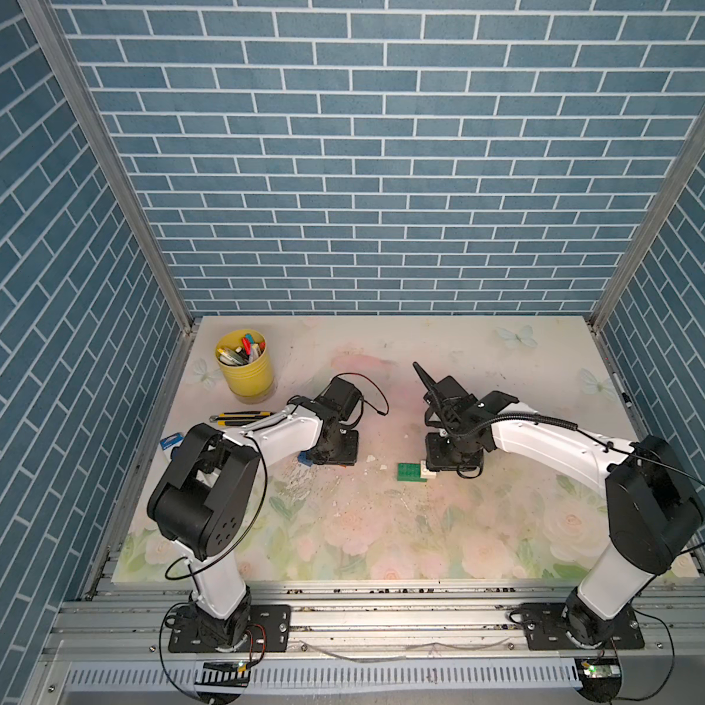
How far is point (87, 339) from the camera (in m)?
0.85
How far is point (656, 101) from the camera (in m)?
0.83
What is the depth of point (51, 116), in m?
0.76
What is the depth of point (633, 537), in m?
0.48
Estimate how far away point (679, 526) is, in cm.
47.7
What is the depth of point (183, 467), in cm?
50.0
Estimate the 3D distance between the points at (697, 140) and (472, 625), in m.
1.03
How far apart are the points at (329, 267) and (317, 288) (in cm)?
8.2
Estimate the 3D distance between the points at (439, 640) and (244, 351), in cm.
70.5
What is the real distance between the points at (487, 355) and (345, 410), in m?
0.54
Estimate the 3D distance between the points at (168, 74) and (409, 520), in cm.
96.6
